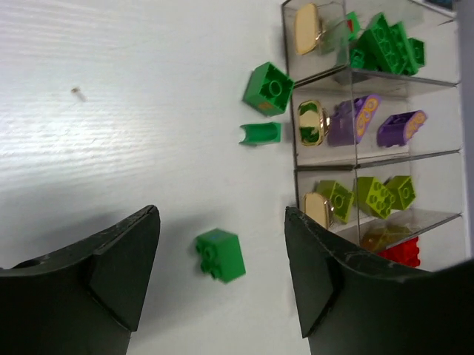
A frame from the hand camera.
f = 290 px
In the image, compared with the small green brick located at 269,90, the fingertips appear lower.
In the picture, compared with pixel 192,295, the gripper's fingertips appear higher.
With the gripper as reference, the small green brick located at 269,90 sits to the right.
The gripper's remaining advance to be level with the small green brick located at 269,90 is 12.7 cm.
